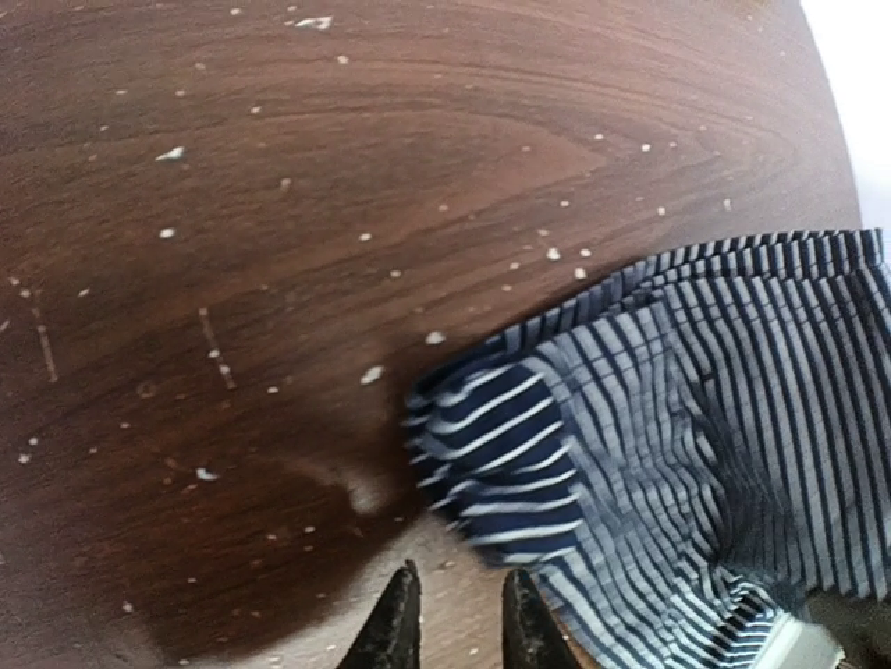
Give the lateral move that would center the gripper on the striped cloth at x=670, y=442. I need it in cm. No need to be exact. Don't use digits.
Right seven centimetres.
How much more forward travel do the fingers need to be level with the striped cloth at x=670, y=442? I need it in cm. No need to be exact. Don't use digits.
Six centimetres.
